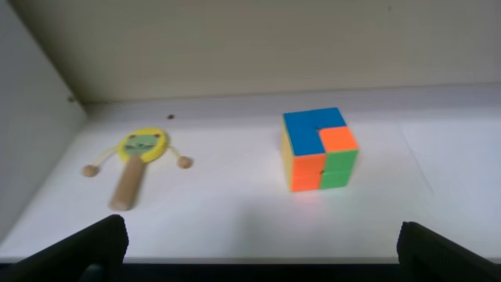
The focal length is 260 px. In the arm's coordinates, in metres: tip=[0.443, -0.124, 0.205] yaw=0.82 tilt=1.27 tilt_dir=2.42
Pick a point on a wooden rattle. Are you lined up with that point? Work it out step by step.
Wooden rattle: at (134, 169)
Where the gripper would land if lowered straight down: below the picture
Gap right in the picture ≈ -0.124 m
Gap up in the picture ≈ 0.108 m
Picture right, in the arm's axes = (cos(yaw), sin(yaw)) = (cos(0.82), sin(0.82)) = (0.682, 0.731)
Picture up, in the arm's axes = (-sin(yaw), cos(yaw)) = (-0.731, 0.682)
Move = gap right × picture right + gap up × picture up = -0.124 × (0.682, 0.731) + 0.108 × (-0.731, 0.682) = (-0.164, -0.017) m
Target = tip + move = (0.443, -0.124) + (-0.164, -0.017) = (0.279, -0.141) m
Length of the move = √((-0.164)² + (-0.017)²) = 0.165 m
Lined up (within 0.02 m)? 0.165 ≥ 0.02, so no
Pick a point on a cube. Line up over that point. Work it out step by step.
Cube: at (321, 150)
Where the gripper would land if lowered straight down: below the picture
Gap right in the picture ≈ 0.050 m
Gap up in the picture ≈ 0.089 m
Picture right, in the arm's axes = (cos(yaw), sin(yaw)) = (cos(0.82), sin(0.82)) = (0.682, 0.731)
Picture up, in the arm's axes = (-sin(yaw), cos(yaw)) = (-0.731, 0.682)
Move = gap right × picture right + gap up × picture up = 0.050 × (0.682, 0.731) + 0.089 × (-0.731, 0.682) = (-0.031, 0.097) m
Target = tip + move = (0.443, -0.124) + (-0.031, 0.097) = (0.412, -0.027) m
Length of the move = √((-0.031)² + 0.097²) = 0.102 m
Already lined up (within 0.02 m)? 0.102 ≥ 0.02, so no
